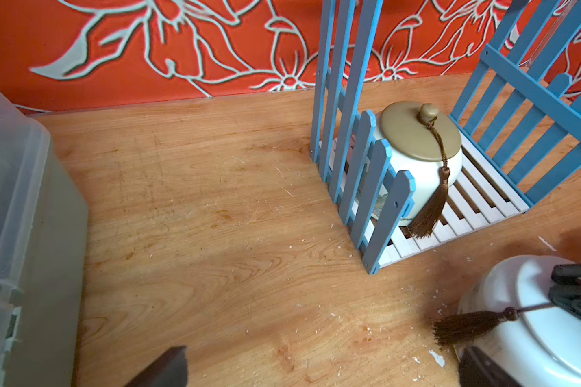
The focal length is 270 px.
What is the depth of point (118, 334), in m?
0.273
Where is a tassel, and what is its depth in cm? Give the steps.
Location: (455, 329)
Opposite edges: (435, 336), (531, 306)
Apparent span = √((531 − 435)² + (336 − 306)²) = 101 px
Actual span ≈ 9.6 cm
Depth = focal length × actual span / apparent span = 270 × 9.6 / 101 = 25.7 cm
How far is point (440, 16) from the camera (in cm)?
57.0
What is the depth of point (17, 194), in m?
0.213
